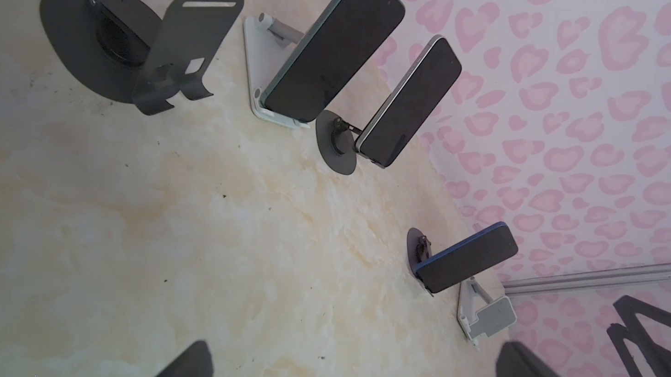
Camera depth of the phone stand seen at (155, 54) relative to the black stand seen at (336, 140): closer.
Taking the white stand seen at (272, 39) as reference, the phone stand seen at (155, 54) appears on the left side in the photo.
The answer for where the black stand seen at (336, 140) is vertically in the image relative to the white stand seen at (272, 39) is down.
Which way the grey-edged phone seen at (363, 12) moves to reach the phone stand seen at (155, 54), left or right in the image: left.
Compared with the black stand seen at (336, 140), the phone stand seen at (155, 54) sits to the left in the photo.
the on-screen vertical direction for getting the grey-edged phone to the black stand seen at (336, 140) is down
